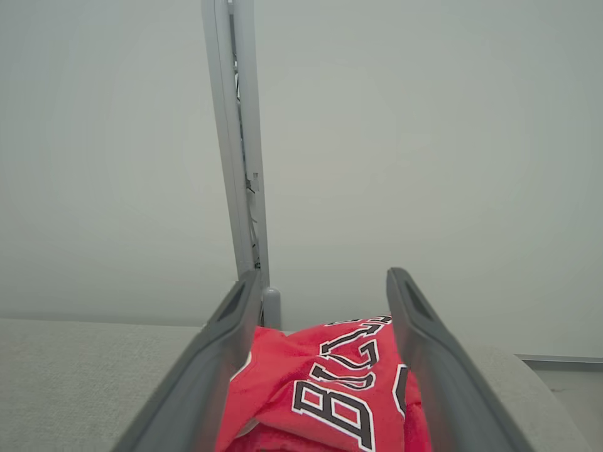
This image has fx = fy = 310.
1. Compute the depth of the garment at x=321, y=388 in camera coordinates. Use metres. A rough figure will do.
0.26 metres.
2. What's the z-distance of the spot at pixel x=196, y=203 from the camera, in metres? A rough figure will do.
Around 0.61 metres.
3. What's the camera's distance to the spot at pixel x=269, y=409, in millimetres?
Maybe 246 millimetres.
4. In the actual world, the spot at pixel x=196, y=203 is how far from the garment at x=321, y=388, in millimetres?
It's about 447 millimetres.
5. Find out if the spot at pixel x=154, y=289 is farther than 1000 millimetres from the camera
Nope.
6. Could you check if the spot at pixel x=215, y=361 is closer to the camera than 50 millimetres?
Nope.
